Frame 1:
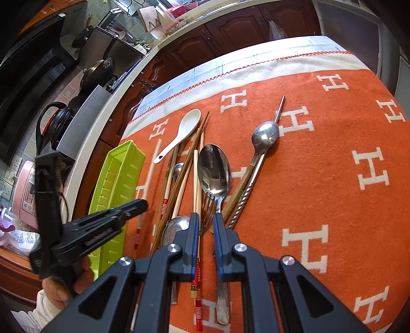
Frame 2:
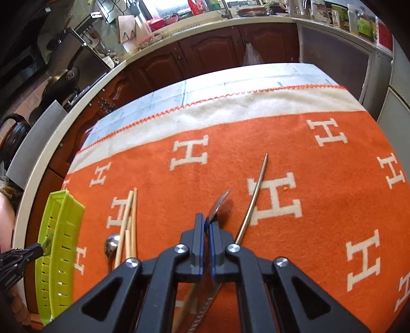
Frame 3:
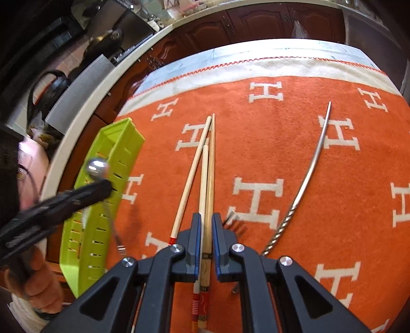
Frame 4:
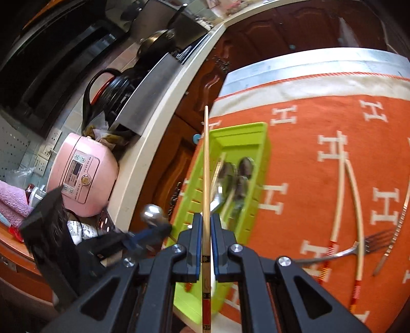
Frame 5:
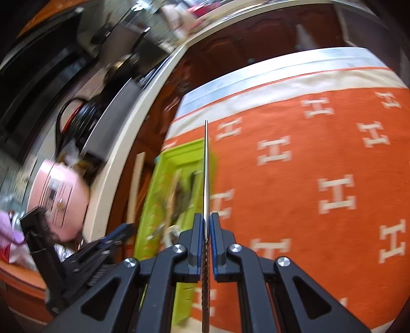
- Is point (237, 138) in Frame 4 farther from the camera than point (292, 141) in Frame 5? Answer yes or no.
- yes
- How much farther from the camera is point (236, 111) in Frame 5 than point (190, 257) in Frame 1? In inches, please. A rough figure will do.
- 9 inches
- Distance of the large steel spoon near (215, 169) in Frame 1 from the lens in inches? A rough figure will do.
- 7 inches
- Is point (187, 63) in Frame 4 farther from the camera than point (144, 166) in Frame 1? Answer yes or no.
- yes
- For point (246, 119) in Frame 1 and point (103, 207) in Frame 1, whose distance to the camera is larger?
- point (103, 207) in Frame 1
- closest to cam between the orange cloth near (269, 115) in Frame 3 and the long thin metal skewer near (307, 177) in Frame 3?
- the long thin metal skewer
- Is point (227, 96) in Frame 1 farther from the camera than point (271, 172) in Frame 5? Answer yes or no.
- yes
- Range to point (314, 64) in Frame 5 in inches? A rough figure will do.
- 9 inches
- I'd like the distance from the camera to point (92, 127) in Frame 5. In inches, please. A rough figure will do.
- 18 inches
